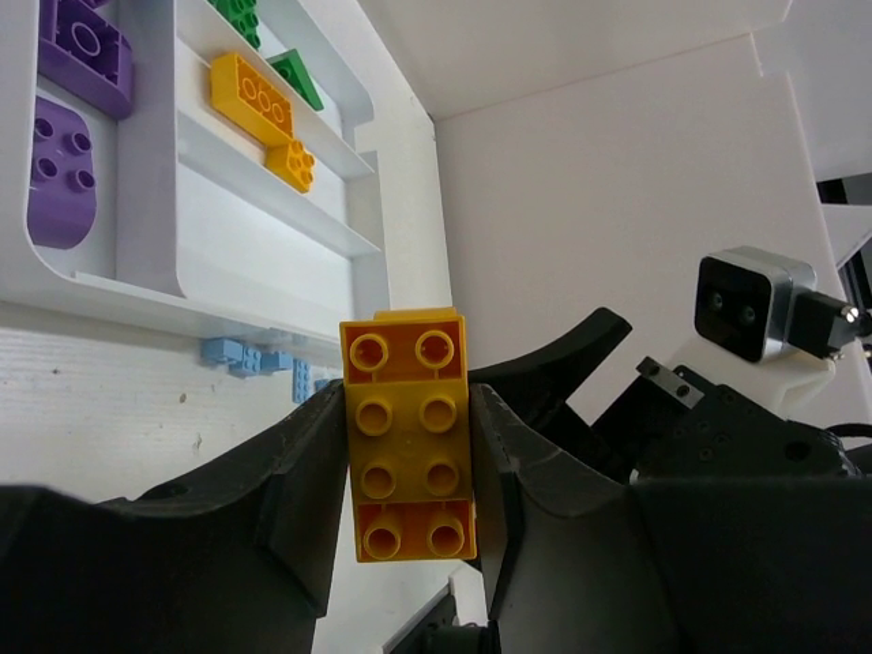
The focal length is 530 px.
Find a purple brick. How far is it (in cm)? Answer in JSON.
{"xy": [61, 205], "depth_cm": 21.1}
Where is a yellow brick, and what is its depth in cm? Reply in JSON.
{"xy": [247, 98], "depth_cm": 33.9}
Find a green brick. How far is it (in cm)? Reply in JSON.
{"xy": [289, 64], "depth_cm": 38.1}
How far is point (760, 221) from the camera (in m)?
0.763
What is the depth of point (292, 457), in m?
0.090
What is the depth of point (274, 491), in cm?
7.7
